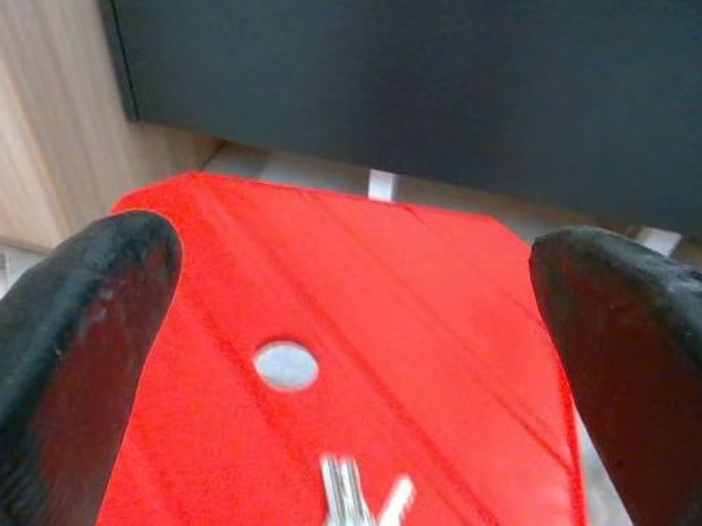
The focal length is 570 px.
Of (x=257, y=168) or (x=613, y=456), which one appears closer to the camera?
(x=613, y=456)

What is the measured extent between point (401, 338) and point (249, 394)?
0.240 feet

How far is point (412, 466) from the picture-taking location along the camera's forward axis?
21.5 centimetres

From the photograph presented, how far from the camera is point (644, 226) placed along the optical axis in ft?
2.251

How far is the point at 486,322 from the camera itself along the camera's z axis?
269 mm

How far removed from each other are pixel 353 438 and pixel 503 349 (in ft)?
0.274

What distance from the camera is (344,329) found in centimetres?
25.7

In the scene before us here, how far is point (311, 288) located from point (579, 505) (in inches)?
5.68

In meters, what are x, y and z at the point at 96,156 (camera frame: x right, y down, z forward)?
(-0.340, -0.142, 0.731)

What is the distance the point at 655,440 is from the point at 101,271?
2.86 inches

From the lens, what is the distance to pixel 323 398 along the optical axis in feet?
0.761

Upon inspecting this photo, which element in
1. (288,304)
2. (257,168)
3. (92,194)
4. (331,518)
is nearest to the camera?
(331,518)

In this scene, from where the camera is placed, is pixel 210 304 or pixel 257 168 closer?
pixel 210 304

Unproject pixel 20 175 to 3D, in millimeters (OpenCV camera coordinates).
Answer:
(-408, -108, 667)

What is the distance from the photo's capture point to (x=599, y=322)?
0.083 m

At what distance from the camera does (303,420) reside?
22.4 cm

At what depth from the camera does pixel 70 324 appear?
61 millimetres

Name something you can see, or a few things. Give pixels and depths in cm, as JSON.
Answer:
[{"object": "red stool", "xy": [436, 339], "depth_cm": 25.9}]
